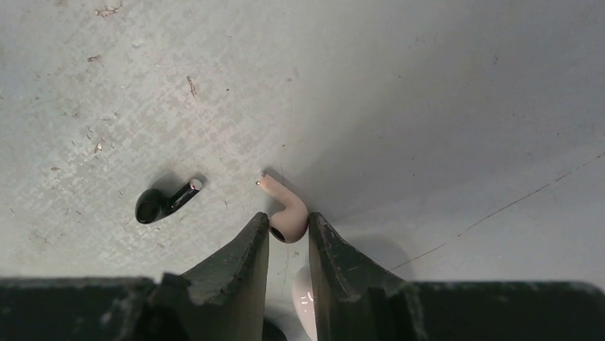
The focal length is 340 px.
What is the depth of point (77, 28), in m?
0.12
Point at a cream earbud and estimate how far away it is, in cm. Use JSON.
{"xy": [289, 220], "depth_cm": 14.5}
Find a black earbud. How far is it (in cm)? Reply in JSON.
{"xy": [156, 204], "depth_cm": 14.4}
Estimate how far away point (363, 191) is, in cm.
13.9
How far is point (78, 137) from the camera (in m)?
0.14
